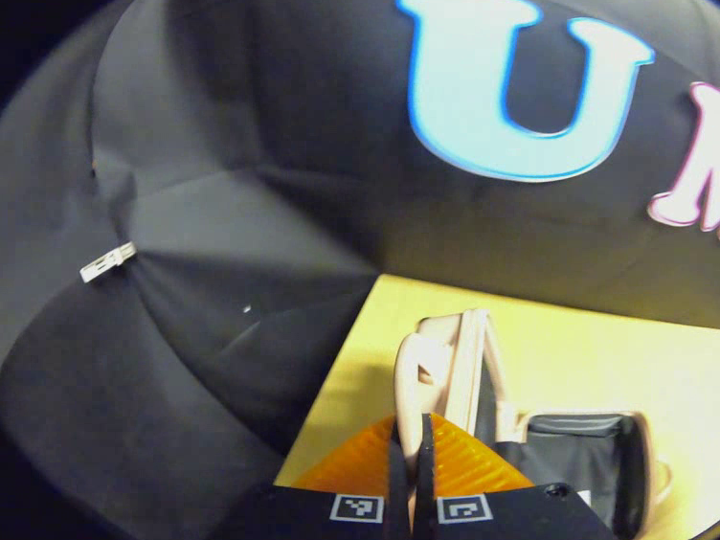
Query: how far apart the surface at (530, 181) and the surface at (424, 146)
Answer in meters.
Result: ~0.150 meters.
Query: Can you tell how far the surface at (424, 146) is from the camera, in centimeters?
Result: ~35.6 centimeters.
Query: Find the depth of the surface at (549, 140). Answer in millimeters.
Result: ~292 millimeters.
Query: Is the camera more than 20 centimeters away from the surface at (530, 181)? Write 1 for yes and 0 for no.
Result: 1
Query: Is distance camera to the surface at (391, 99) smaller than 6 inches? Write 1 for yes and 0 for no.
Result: 0
